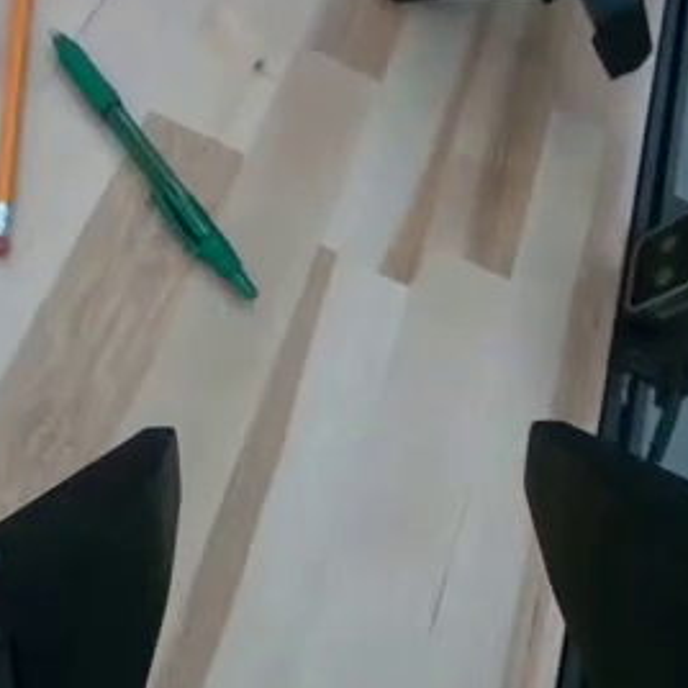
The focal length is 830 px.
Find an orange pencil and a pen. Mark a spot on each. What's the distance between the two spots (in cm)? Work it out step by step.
Orange pencil: at (3, 191), depth ≈ 32.5 cm
Pen: at (180, 209), depth ≈ 34.1 cm
Difference in the image plane ≈ 6.8 cm
Depth difference = 34.1 - 32.5 = 1.6 cm
Straight-line distance = √(difference in the image plane² + depth difference²) = √(6.8² + 1.6²) = 7.0 cm
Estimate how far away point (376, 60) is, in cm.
41.3
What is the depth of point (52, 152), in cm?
34.3
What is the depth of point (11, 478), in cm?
28.8
